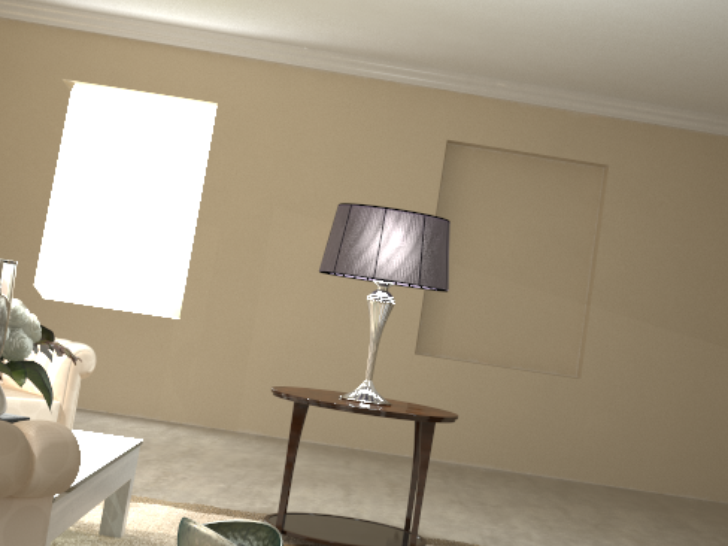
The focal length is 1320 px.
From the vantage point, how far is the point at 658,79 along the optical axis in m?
7.40

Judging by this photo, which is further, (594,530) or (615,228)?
(615,228)

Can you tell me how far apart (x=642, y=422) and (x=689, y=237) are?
118 cm

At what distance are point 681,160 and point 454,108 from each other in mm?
1468

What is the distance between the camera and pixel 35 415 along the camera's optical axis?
4846 mm

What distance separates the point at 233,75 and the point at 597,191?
241 centimetres

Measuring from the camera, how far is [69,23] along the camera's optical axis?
8.15 m

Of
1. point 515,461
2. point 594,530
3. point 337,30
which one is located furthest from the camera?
point 515,461

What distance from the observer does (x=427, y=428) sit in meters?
4.59

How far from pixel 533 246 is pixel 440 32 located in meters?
1.81

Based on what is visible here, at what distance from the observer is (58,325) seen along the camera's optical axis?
26.7 ft

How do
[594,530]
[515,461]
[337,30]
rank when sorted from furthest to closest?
[515,461], [337,30], [594,530]

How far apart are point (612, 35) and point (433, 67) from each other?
1.84m

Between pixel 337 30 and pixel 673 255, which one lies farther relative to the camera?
pixel 673 255

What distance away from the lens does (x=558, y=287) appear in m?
8.32

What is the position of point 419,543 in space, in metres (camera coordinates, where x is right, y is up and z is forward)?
(0.20, -0.93, 4.72)

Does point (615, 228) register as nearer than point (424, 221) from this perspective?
No

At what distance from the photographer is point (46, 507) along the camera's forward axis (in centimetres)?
242

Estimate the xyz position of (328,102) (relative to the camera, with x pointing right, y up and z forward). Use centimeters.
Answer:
(-22, 106, 819)

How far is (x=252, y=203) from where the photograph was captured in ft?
26.8

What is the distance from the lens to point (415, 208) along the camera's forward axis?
817 centimetres

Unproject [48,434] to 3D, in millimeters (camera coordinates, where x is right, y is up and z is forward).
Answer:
(-541, -274, 2355)

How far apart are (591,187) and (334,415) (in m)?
2.14
